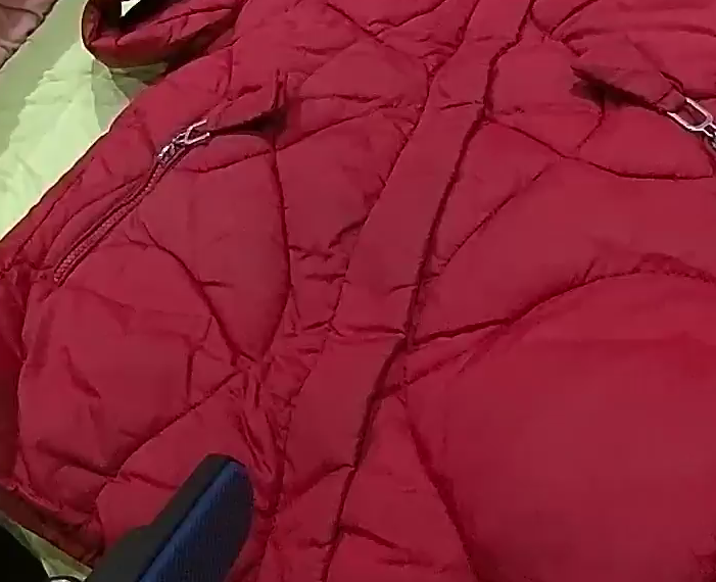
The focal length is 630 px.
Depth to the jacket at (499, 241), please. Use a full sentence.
The jacket at (499, 241) lies at roughly 0.243 m from the camera.
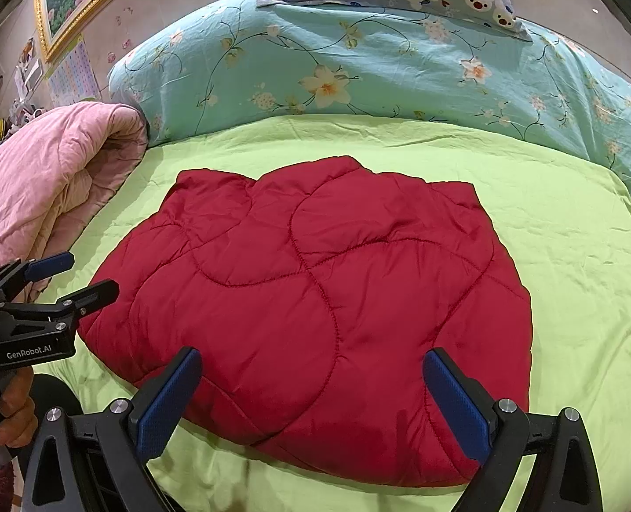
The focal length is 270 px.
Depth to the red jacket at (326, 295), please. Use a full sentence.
The red jacket at (326, 295) lies at roughly 0.185 m from the camera.
